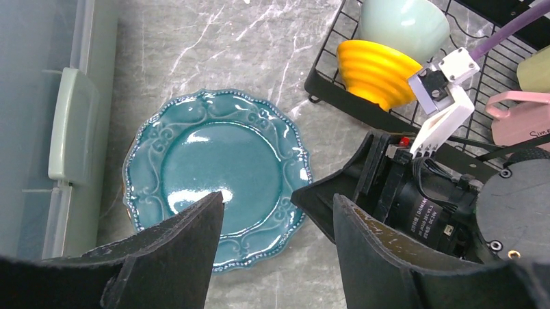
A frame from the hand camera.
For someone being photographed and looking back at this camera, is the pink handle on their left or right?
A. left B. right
A. left
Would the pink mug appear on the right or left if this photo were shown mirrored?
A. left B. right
A. left
